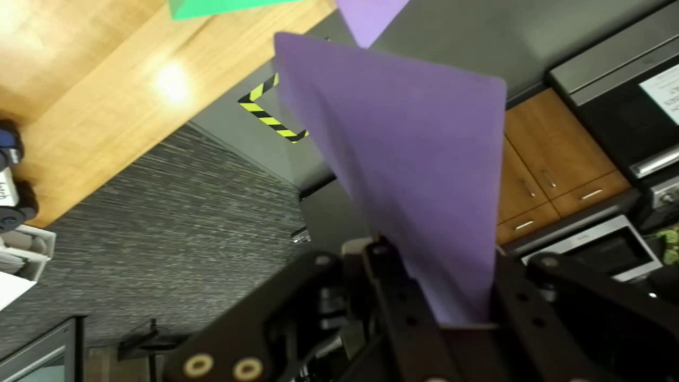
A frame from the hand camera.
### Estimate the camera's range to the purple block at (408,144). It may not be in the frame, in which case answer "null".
Roughly 0.113 m.

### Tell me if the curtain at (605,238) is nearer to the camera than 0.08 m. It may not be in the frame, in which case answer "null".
null

